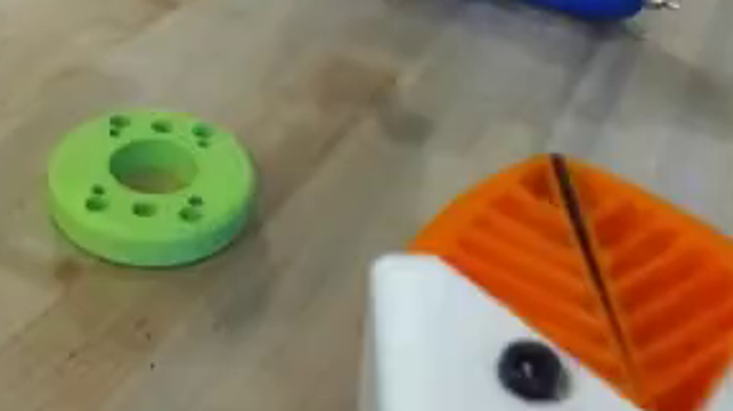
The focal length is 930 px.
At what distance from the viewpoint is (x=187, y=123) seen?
421 millimetres

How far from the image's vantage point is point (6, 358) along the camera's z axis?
13.20 inches

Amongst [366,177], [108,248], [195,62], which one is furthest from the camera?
[195,62]

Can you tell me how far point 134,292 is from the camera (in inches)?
14.59

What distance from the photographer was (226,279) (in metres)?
0.385

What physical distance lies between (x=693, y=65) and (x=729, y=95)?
0.110 ft

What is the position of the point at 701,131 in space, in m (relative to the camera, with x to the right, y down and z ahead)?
(0.192, -0.043, 0.541)

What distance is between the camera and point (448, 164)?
1.549 feet

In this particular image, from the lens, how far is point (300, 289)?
38.9 cm

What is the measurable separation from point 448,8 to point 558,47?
7.4 centimetres

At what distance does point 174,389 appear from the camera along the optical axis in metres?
0.340

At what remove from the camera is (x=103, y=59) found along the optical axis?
0.487 m

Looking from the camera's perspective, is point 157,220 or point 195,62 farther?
point 195,62

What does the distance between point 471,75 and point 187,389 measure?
0.278m

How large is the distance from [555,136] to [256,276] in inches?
7.99

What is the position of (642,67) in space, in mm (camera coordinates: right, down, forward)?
(172, -87, 585)

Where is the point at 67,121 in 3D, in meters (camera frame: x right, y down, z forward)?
(-0.145, -0.041, 0.443)

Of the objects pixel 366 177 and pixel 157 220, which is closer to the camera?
pixel 157 220

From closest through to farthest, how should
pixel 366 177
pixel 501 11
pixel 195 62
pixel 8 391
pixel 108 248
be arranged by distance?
pixel 8 391 → pixel 108 248 → pixel 366 177 → pixel 195 62 → pixel 501 11

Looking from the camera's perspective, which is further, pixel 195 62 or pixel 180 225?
pixel 195 62

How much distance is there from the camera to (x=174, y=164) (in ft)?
1.350

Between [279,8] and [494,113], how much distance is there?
0.486ft

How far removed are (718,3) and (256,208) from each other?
0.425m
